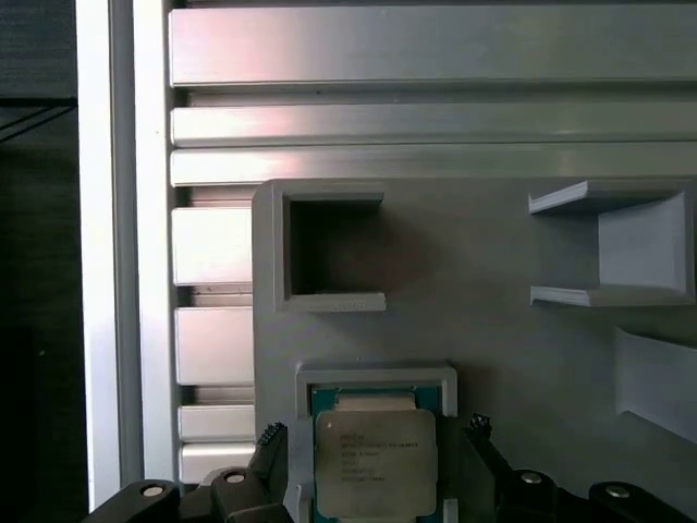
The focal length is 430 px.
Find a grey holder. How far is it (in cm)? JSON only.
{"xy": [618, 236], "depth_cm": 15.5}
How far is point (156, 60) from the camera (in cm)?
17.1
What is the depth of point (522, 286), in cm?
16.7
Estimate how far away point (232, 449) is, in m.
0.173
